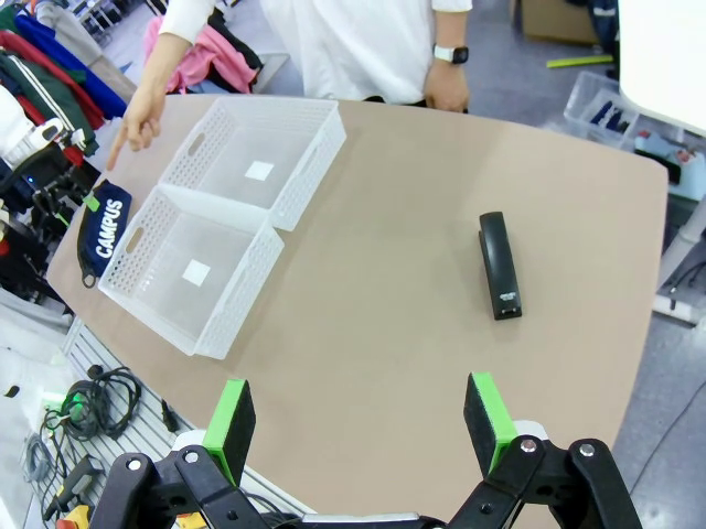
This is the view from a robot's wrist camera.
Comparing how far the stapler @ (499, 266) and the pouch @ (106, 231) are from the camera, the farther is the pouch.
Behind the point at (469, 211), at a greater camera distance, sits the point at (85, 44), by 177.0 centimetres.
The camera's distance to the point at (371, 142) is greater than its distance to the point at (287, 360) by 11.0 centimetres.
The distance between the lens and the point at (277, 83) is 238.7 centimetres.
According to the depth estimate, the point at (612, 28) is 142.9 centimetres from the camera.
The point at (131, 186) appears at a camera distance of 82.1 centimetres.
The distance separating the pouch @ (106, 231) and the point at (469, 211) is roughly 69.9 centimetres.
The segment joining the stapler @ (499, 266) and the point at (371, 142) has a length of 31.1 centimetres.
